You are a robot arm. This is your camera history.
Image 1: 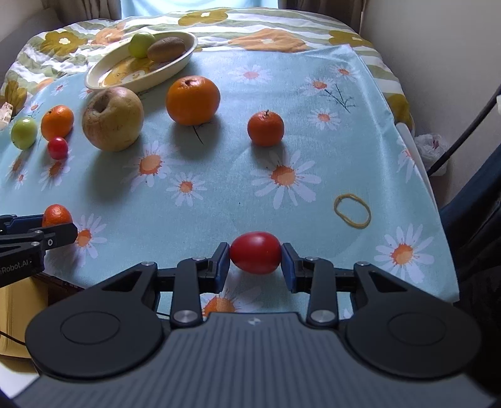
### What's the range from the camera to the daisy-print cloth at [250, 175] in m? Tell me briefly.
I'd say 0.213m.

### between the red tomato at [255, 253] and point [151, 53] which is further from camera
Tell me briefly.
Probably point [151, 53].

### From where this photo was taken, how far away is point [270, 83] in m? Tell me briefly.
Depth: 0.292m.

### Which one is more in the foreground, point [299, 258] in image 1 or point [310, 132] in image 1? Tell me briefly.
point [299, 258] in image 1

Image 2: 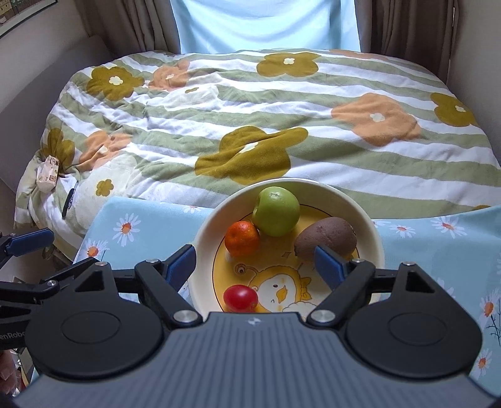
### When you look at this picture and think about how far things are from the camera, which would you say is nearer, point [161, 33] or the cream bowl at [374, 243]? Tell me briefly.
The nearer one is the cream bowl at [374, 243].

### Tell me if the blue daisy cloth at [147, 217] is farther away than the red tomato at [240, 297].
yes

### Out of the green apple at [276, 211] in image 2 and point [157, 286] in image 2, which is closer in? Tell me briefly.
That would be point [157, 286] in image 2.

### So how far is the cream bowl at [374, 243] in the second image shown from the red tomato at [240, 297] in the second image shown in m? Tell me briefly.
The distance is about 0.143m.

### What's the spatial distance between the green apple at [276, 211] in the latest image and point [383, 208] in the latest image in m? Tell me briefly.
It's about 0.342m.

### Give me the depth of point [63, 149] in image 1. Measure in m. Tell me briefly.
Looks like 0.221m.

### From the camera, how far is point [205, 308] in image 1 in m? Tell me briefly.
Around 0.148m.

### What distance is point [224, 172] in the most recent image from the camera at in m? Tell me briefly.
That's 0.575m.

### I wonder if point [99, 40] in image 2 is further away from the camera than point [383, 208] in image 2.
yes

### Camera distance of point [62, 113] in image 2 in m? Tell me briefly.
0.768m from the camera.

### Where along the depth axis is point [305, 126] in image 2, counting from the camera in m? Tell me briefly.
0.650m or so.

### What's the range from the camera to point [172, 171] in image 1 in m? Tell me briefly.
0.216m or so.

